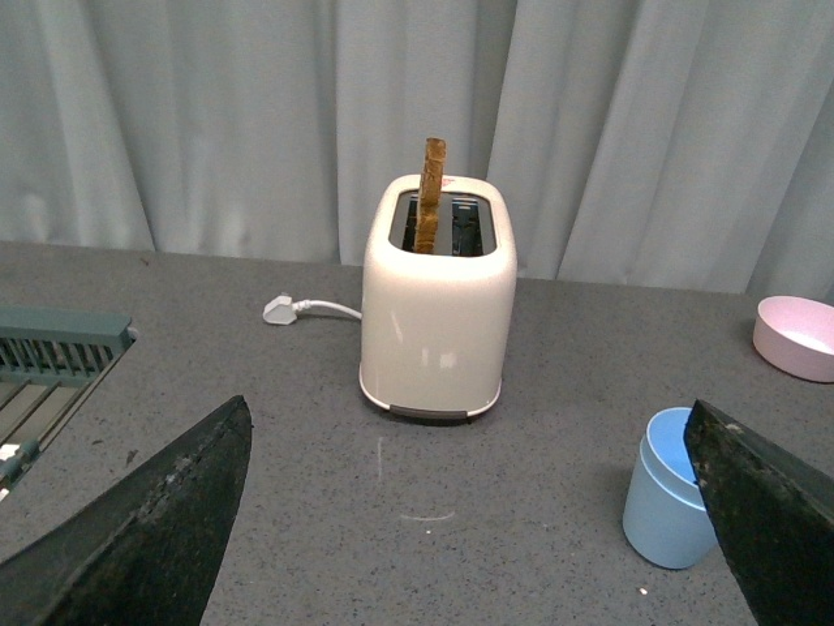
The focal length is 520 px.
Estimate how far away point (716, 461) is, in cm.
9.0
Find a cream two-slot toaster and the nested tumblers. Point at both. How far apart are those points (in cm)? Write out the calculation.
Cream two-slot toaster: pixel (439, 314), depth ~ 42.1 cm
Nested tumblers: pixel (674, 489), depth ~ 34.3 cm
Offset in the image plane ~ 19.2 cm
Depth offset = 42.1 - 34.3 = 7.8 cm
Distance = sqrt(offset in the image plane**2 + depth offset**2) = sqrt(19.2**2 + 7.8**2) = 20.7 cm
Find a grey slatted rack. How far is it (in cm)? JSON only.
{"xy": [51, 359], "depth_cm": 60.8}
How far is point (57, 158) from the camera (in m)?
0.691
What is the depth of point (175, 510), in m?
0.073
